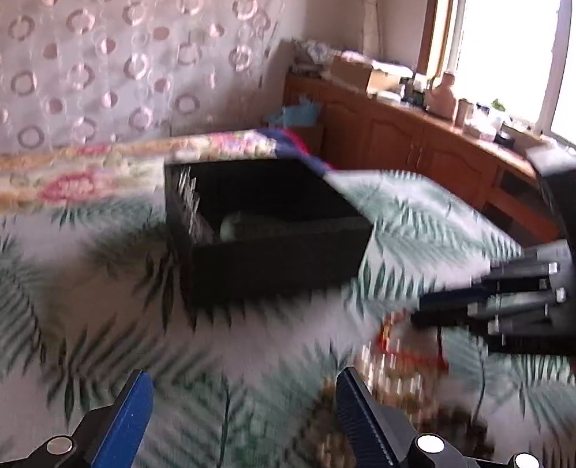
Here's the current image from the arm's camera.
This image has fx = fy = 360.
Estimate the camera's range to pixel (310, 202).
A) 0.13 metres
B) 0.32 metres
C) 0.21 metres
Answer: B
Where along the depth axis is pixel (213, 141), counting from the camera?
A) 0.31 metres
B) 0.67 metres
C) 2.98 metres
D) 1.41 metres
Answer: D
What is the distance between the camera and pixel (137, 429)?
A) 0.18 metres
B) 0.06 metres
C) 0.12 metres
D) 0.08 metres
Answer: D
Let me know the depth of pixel (440, 160).
A) 0.51 metres
B) 0.85 metres
C) 1.42 metres
D) 0.30 metres
Answer: C
In this image, is pixel (392, 61) over 3.6 metres away from the camera?
A) No
B) Yes
Answer: A
